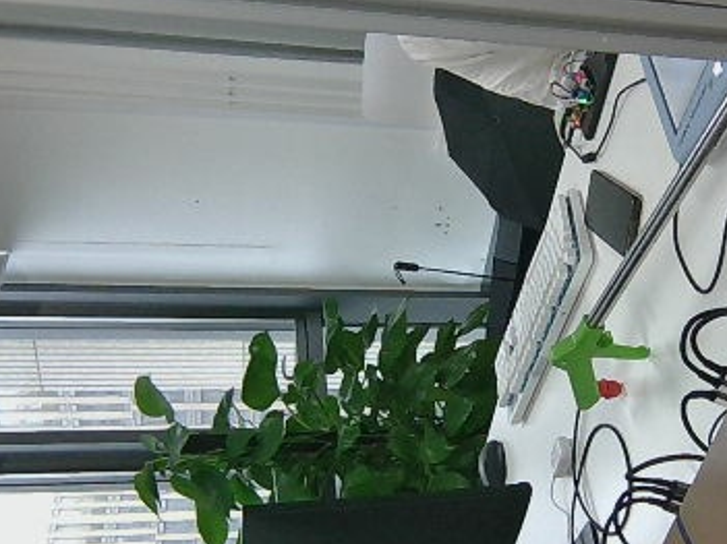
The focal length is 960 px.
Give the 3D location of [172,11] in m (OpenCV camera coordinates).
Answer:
(-0.086, -0.119, 0.462)

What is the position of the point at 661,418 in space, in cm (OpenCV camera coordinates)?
(32.7, 16.2, 102.5)

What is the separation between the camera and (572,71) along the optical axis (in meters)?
1.271

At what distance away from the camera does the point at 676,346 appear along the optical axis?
1.002 m

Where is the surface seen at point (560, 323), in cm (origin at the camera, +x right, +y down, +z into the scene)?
(27.8, 7.3, 134.1)

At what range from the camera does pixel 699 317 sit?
78.0cm

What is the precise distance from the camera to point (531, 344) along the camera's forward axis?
1.414 metres

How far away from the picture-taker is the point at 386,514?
1.025m

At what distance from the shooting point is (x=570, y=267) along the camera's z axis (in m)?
1.262

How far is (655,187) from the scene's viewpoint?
105.3cm

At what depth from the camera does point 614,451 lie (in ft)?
3.786

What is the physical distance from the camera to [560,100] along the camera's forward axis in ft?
4.260

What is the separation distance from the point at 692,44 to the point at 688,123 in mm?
449
